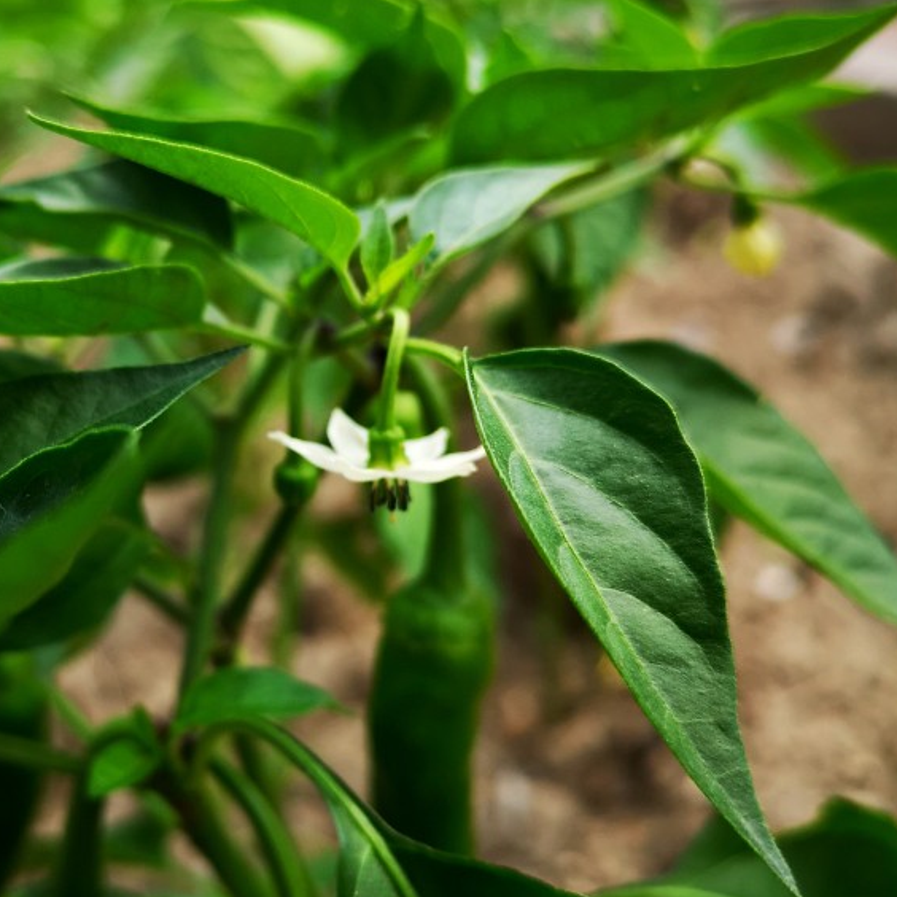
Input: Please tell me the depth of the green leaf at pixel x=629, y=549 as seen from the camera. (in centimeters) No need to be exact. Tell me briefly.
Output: 21 centimetres from the camera.
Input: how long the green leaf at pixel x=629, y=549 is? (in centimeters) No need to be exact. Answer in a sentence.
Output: It's 6 centimetres long.
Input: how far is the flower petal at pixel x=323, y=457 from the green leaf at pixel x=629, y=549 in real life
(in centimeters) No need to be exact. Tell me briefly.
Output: roughly 4 centimetres
